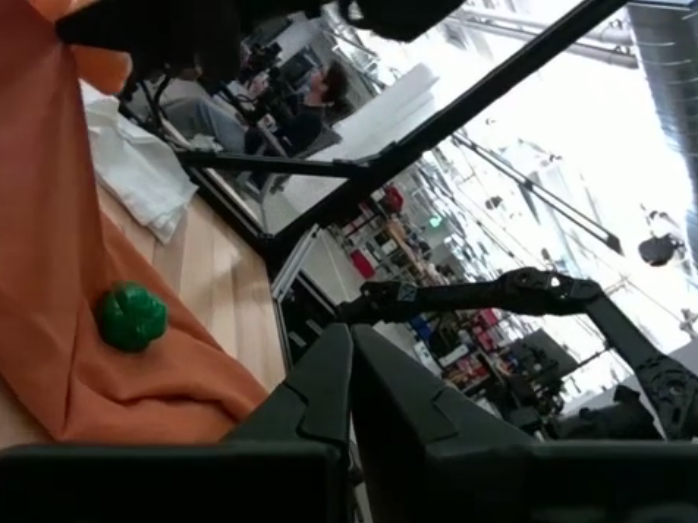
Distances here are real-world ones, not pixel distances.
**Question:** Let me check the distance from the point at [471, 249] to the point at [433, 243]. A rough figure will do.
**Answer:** 36 centimetres

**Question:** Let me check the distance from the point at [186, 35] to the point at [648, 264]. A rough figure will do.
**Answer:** 427 centimetres

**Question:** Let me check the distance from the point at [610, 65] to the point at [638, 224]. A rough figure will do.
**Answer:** 128 centimetres

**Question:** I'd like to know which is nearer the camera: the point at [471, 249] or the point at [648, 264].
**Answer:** The point at [648, 264]

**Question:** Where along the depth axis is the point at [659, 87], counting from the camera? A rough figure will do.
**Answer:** 257 centimetres

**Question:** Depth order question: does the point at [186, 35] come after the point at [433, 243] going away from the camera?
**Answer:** No

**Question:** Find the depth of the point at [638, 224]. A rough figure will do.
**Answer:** 383 centimetres

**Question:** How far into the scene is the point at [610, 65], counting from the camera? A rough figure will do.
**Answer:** 325 centimetres

